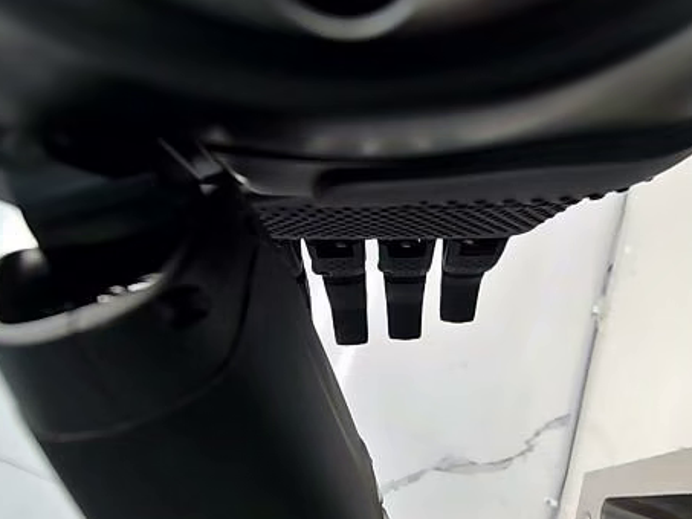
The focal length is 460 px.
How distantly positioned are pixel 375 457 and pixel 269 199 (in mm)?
425

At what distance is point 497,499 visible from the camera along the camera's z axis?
40.4cm

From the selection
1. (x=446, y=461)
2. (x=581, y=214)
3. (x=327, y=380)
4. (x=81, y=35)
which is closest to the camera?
(x=81, y=35)

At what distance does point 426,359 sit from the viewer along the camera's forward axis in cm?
47.6

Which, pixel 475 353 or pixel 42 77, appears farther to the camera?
pixel 475 353

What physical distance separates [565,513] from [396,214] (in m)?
0.435

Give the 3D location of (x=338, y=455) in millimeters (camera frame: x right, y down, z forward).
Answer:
(-1, 33, 76)

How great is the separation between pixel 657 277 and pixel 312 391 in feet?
1.667

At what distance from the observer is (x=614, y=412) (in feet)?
1.350

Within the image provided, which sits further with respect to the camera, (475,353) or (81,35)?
(475,353)

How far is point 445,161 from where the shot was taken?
0.064 m

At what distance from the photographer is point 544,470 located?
1.330 ft

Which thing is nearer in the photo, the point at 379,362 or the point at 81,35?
the point at 81,35

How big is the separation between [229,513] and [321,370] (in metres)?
0.025

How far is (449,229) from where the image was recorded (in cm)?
8.7

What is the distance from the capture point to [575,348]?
448mm

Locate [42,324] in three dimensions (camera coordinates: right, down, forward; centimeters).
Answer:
(-3.4, 0.7, 5.4)

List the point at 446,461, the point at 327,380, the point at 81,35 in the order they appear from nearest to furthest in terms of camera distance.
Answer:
the point at 81,35, the point at 327,380, the point at 446,461

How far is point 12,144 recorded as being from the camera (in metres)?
0.056

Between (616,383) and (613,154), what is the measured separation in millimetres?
447

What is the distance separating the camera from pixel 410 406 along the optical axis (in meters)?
0.457

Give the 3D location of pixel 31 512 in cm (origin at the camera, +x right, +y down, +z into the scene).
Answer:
(-27.0, 21.9, 40.7)

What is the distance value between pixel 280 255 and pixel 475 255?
0.236ft
